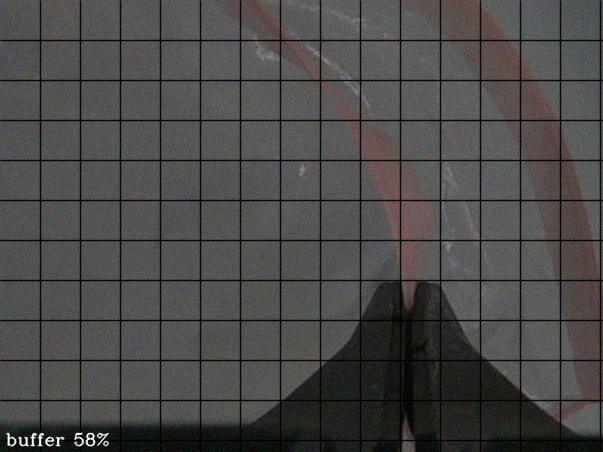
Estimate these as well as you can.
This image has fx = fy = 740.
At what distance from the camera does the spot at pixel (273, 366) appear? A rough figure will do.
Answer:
15 in
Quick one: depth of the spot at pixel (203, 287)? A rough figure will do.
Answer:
15 in
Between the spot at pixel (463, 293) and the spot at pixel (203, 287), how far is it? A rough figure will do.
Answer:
5 in
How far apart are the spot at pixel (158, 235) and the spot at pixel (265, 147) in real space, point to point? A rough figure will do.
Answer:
3 in
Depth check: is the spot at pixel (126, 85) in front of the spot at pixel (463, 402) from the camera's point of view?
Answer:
nope
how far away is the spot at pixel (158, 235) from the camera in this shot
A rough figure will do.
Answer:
14 in
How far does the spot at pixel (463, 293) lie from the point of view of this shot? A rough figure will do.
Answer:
15 in
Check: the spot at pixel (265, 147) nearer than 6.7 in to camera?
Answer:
nope
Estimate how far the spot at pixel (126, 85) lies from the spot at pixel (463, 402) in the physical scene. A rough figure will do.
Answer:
12 in
